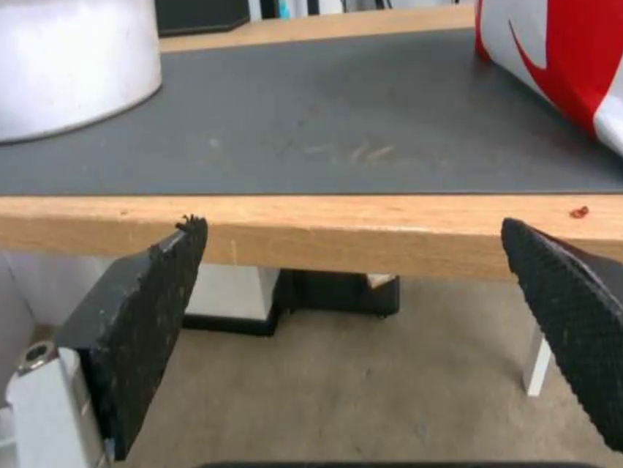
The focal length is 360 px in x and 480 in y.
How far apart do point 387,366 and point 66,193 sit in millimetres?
1051

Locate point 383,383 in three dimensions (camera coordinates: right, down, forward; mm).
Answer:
(230, 356, 1130)

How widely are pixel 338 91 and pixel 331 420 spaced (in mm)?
878

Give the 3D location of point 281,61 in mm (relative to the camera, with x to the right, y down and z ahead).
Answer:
(-41, -177, 488)

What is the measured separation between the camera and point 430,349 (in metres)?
1.193

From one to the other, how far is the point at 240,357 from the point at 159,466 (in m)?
0.340

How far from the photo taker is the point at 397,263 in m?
0.202

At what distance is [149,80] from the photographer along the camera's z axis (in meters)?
0.397

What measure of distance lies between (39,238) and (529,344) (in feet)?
4.309

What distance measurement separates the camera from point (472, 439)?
97.9 centimetres

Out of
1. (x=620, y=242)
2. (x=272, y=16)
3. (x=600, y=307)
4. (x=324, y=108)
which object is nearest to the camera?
(x=600, y=307)

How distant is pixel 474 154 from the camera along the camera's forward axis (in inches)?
9.46

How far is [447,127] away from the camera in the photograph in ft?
0.905

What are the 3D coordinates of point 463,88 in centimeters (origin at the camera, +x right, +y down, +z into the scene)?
(14.6, -10.5, 33.3)

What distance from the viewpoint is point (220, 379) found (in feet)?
3.986

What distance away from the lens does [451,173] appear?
0.226 meters

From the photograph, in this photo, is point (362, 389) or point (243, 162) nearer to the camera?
point (243, 162)

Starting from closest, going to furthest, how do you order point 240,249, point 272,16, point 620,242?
point 620,242
point 240,249
point 272,16

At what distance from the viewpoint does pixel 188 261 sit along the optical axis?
12.4 cm

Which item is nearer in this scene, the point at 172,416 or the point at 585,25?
the point at 585,25

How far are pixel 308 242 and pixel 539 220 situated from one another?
12.7 centimetres

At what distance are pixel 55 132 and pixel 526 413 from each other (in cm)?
118.6
